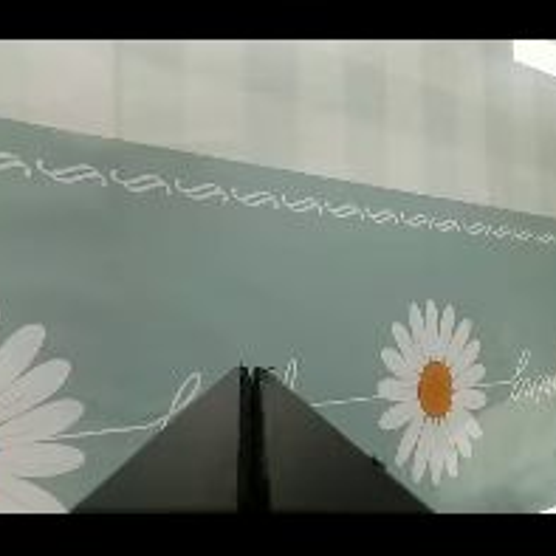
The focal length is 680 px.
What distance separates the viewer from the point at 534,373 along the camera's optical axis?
1.761ft

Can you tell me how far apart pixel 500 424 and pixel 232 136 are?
29.8 cm

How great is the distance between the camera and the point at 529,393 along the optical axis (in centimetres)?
52.9

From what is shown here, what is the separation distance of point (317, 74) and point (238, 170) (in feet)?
0.292

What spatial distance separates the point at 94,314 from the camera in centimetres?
29.6

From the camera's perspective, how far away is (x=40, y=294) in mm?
281

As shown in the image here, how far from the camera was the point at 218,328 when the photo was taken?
1.115 ft

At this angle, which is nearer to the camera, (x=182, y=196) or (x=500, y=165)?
(x=182, y=196)

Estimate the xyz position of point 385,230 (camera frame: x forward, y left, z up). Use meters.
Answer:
(0.432, -0.068, 0.030)

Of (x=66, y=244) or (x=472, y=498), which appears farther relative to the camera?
(x=472, y=498)

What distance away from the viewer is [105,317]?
300mm

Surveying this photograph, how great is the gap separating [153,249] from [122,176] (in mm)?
37

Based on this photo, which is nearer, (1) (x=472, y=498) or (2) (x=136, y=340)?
(2) (x=136, y=340)

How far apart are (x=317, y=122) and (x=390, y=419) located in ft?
0.609

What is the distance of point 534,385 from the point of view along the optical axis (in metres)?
0.535

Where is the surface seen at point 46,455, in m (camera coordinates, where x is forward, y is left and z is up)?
(0.276, 0.095, -0.073)

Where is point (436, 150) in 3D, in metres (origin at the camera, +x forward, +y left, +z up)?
(0.474, -0.109, 0.088)

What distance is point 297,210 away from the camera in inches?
15.08

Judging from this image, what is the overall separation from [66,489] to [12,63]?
180 mm

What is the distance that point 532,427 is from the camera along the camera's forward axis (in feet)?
1.728

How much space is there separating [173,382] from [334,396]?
0.109 m
